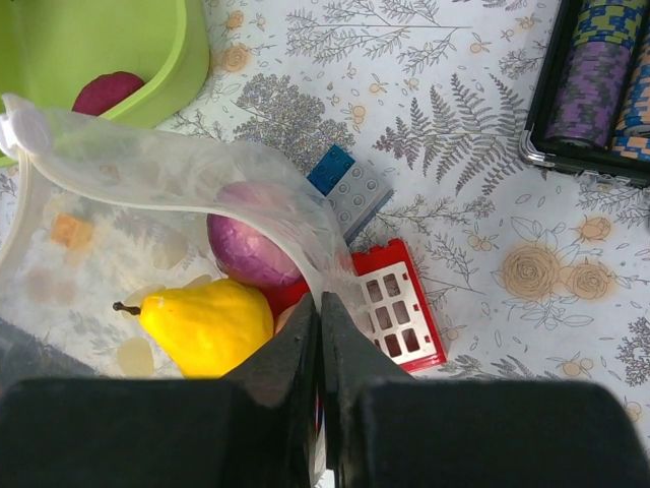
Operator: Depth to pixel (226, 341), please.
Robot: ~0.243 metres.
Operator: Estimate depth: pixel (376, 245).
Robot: ~0.376 metres.
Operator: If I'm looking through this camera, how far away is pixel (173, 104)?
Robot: ~0.413 metres.
